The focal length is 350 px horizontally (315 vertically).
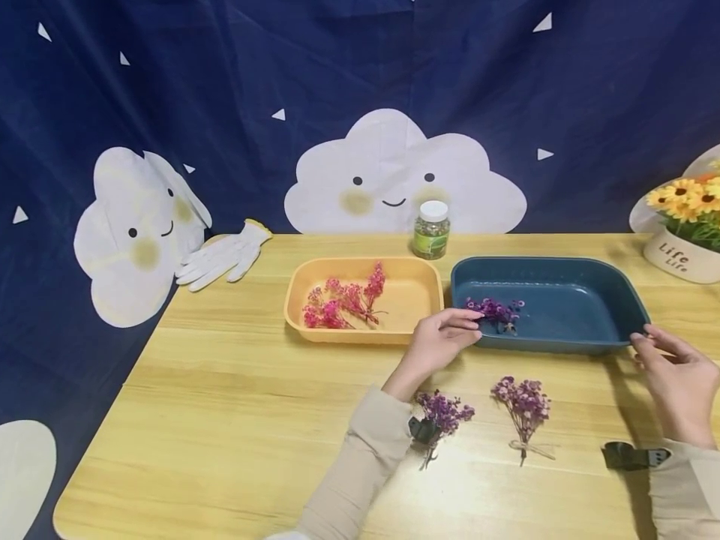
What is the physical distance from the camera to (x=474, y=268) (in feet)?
2.052

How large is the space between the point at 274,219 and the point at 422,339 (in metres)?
0.458

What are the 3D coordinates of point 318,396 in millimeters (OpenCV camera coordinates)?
(-63, 209, 520)

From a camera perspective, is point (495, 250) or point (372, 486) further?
point (495, 250)

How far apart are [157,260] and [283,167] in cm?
31.2

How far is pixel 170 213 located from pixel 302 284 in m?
0.309

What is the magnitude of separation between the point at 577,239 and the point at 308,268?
0.501 m

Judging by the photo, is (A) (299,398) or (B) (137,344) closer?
(A) (299,398)

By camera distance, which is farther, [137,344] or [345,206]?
[345,206]

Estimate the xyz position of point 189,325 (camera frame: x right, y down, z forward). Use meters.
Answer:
(-0.306, 0.112, 0.610)

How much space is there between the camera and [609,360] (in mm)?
521

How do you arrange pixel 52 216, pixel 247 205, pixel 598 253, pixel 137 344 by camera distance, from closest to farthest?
pixel 52 216 → pixel 137 344 → pixel 598 253 → pixel 247 205

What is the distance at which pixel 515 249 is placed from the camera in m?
0.661

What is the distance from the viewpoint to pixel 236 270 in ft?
2.285

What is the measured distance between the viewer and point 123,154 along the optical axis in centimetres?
55.4

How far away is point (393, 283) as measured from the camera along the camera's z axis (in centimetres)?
63.0

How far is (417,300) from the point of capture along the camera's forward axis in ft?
1.987

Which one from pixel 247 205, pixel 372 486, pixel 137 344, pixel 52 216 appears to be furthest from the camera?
pixel 247 205

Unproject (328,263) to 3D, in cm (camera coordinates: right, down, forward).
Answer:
(-5.8, -1.4, 64.0)

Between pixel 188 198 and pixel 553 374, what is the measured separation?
2.482ft

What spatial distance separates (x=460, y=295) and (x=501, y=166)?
0.256 metres

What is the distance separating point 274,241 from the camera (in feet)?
2.456

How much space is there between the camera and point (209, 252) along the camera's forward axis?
0.741 m
